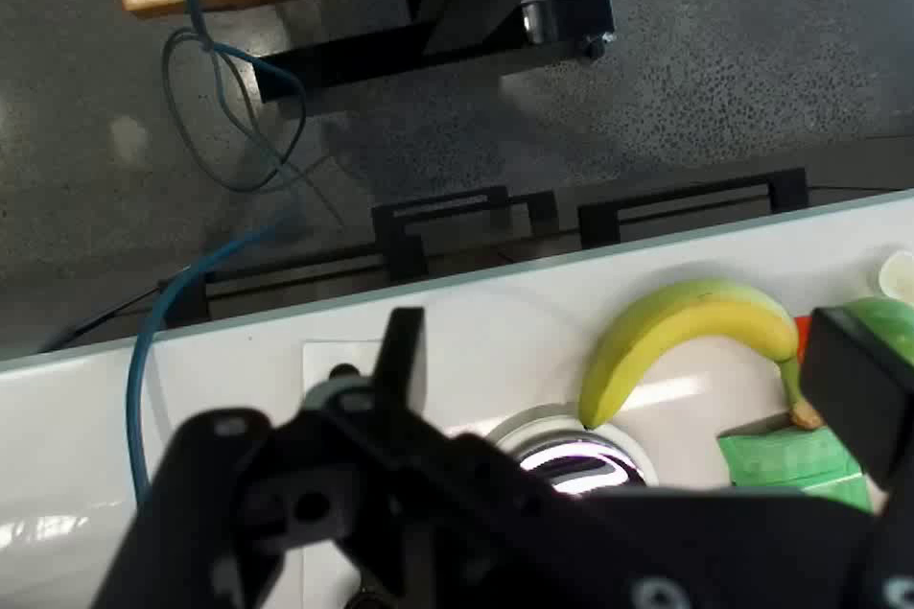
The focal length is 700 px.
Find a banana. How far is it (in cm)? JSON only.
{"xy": [702, 305], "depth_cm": 49.2}
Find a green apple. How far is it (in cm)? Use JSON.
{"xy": [890, 317], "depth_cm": 50.5}
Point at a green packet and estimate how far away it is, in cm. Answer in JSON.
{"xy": [792, 456], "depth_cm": 52.6}
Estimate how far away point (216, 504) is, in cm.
9.1
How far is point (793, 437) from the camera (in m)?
0.528
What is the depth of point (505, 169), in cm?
138.2
